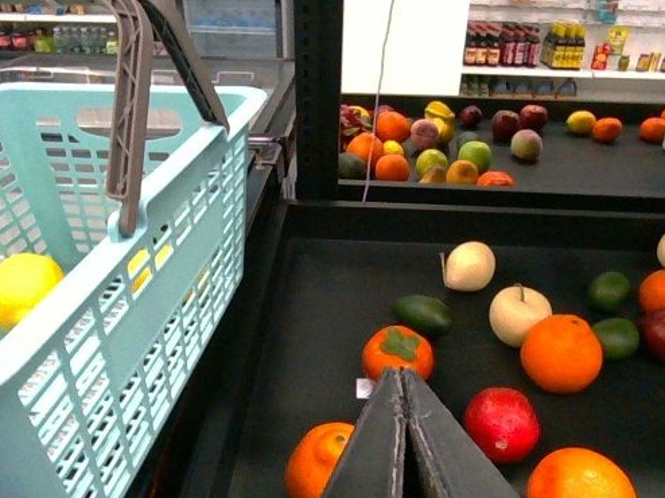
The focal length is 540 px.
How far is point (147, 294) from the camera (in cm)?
31.9
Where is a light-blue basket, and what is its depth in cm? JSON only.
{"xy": [92, 388], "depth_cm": 28.1}
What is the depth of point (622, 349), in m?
0.71
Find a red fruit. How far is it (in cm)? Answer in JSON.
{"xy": [502, 423], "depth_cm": 55.1}
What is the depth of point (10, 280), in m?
0.46
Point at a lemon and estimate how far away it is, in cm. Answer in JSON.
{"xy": [22, 288], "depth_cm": 45.5}
